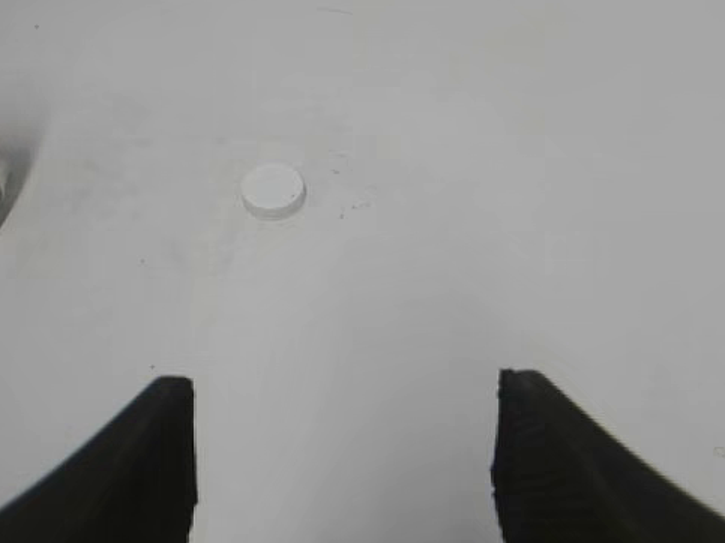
Quick one: depth of the spot at pixel <207, 231>, in metres?
=> 0.448
What's the camera's distance to the spot at pixel <251, 410>, in metres?
=> 0.377
Depth reading at the spot at pixel <23, 516>, in metres?
=> 0.079
